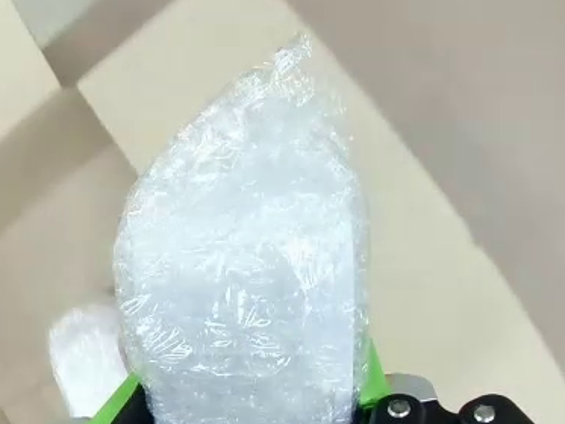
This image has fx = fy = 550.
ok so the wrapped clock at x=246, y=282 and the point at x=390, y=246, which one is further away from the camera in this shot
the point at x=390, y=246

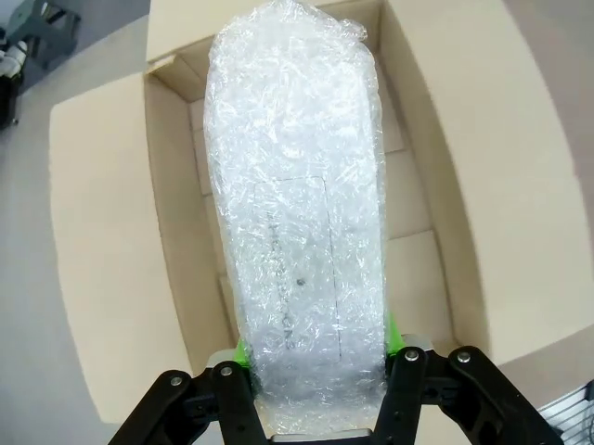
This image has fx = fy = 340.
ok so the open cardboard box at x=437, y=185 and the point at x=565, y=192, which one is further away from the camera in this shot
the open cardboard box at x=437, y=185

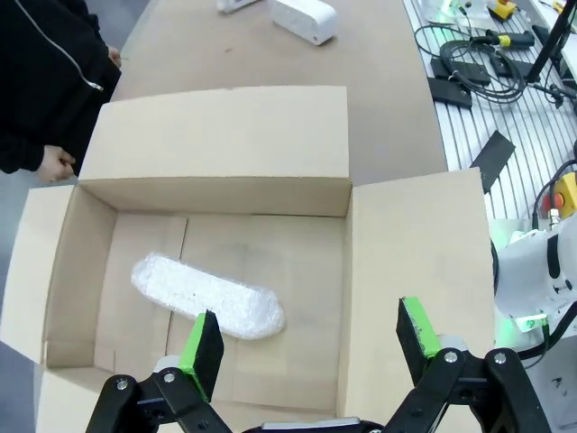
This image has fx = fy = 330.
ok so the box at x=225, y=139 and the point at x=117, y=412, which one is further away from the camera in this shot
the box at x=225, y=139

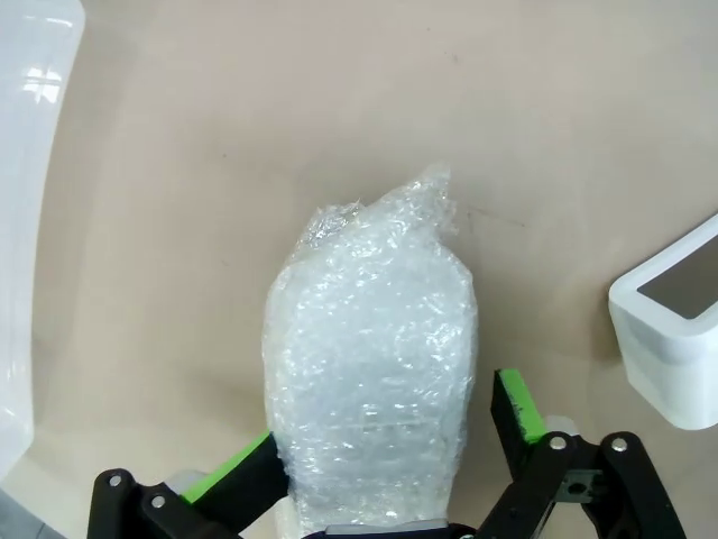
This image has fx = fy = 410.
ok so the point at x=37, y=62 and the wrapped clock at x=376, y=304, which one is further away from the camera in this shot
the point at x=37, y=62

